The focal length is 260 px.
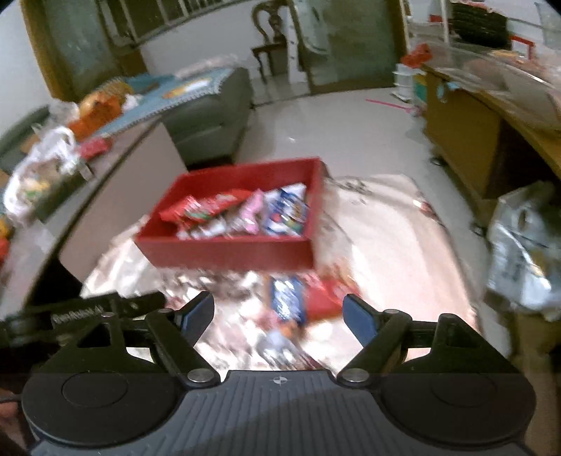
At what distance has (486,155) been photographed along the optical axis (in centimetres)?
44.9

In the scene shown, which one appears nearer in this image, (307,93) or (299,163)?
(299,163)

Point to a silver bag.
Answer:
[519,253]

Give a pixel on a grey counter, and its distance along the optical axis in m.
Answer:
[116,189], 0.528 m

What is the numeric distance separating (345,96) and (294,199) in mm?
1490

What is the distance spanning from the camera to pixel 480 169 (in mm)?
491

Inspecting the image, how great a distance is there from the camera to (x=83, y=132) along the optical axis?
2.991 ft

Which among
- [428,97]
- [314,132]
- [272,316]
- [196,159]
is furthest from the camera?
[314,132]

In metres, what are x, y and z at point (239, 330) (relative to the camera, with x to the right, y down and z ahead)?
(-0.051, 0.114, 0.307)

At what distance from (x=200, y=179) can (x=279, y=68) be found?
260.4cm

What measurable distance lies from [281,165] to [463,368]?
418 millimetres

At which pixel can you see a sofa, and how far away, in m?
[210, 112], 0.840 m

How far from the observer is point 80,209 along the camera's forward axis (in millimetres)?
417

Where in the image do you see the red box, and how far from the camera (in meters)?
(228,253), 0.340 meters

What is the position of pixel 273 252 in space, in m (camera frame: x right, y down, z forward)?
(-0.009, 0.017, 0.320)

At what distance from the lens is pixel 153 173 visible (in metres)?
0.692

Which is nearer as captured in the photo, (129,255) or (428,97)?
(129,255)

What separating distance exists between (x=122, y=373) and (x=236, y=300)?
0.294 metres

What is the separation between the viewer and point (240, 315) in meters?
0.322

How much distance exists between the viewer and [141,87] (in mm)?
1340

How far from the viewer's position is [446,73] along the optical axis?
0.472 metres

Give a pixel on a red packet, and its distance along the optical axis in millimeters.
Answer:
(326, 295), 295 millimeters

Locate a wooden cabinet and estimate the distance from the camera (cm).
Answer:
[463, 126], 51.8 cm
